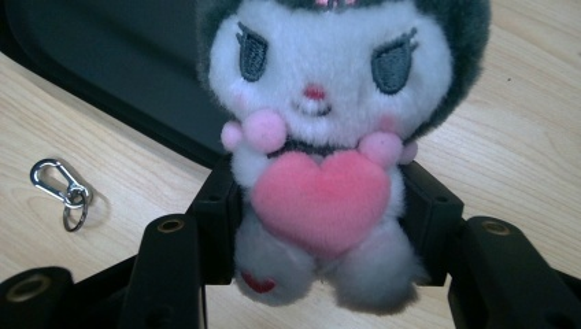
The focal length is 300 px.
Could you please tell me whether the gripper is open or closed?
Partly open, around the plush toy.
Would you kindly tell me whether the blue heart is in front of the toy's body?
Yes, but the heart is pink, not blue.
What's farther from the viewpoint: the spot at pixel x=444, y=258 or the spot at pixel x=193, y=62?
spot at pixel x=193, y=62
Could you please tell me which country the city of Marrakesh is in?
Morocco.
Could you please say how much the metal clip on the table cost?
Sorry, the photo can't show its price.
